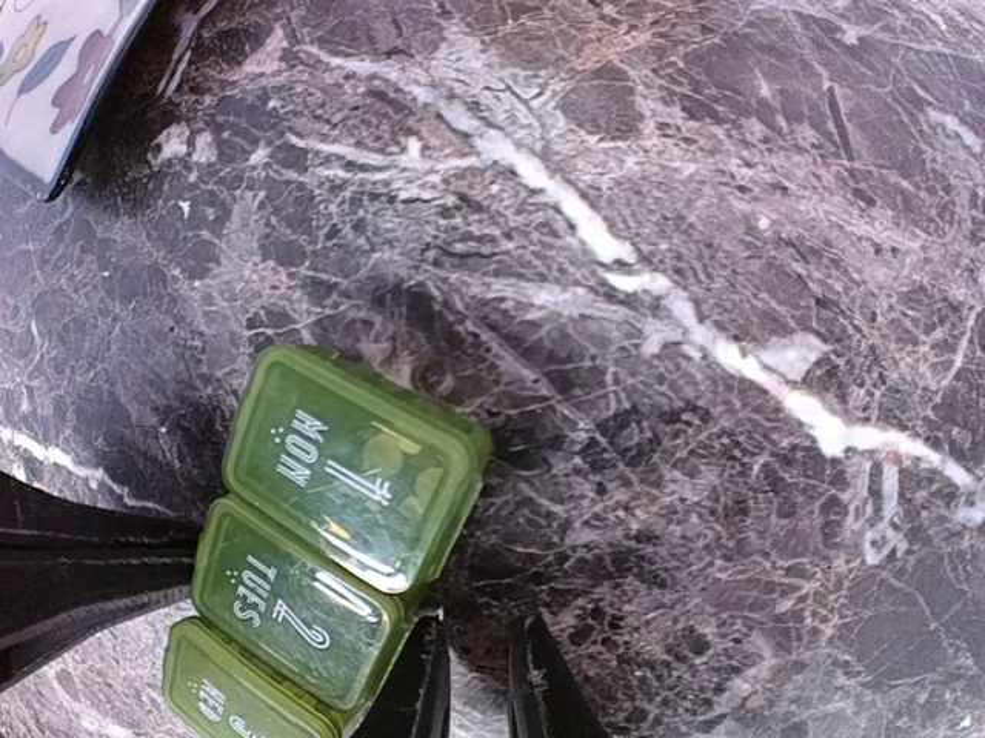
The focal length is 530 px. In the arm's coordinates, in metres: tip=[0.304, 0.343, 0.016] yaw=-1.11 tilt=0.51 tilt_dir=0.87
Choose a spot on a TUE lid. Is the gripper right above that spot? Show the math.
TUE lid: at (319, 626)
Where the gripper would land: (484, 628)
Offset right in the image ≈ -0.023 m
Offset up in the image ≈ 0.009 m
Image right, in the arm's axes = (cos(yaw), sin(yaw)) = (cos(-1.11), sin(-1.11)) = (0.445, -0.896)
Image up, in the arm's axes = (-sin(yaw), cos(yaw)) = (0.896, 0.445)
Move = offset right * image right + offset up * image up = -0.023 * (0.445, -0.896) + 0.009 * (0.896, 0.445) = (-0.002, 0.025) m
Goal = tip + move = (0.304, 0.343) + (-0.002, 0.025) = (0.302, 0.368) m
Length of the move = sqrt((-0.002)^2 + 0.025^2) = 0.025 m
Lined up (within 0.02 m)? 0.025 >= 0.02, so no
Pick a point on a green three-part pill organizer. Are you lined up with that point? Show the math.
Green three-part pill organizer: at (354, 477)
Where the gripper would land: (484, 628)
Offset right in the image ≈ -0.014 m
Offset up in the image ≈ 0.036 m
Image right, in the arm's axes = (cos(yaw), sin(yaw)) = (cos(-1.11), sin(-1.11)) = (0.445, -0.896)
Image up, in the arm's axes = (-sin(yaw), cos(yaw)) = (0.896, 0.445)
Move = offset right * image right + offset up * image up = -0.014 * (0.445, -0.896) + 0.036 * (0.896, 0.445) = (0.026, 0.029) m
Goal = tip + move = (0.304, 0.343) + (0.026, 0.029) = (0.330, 0.372) m
Length of the move = sqrt(0.026^2 + 0.029^2) = 0.039 m
Lined up (within 0.02 m)? 0.039 >= 0.02, so no
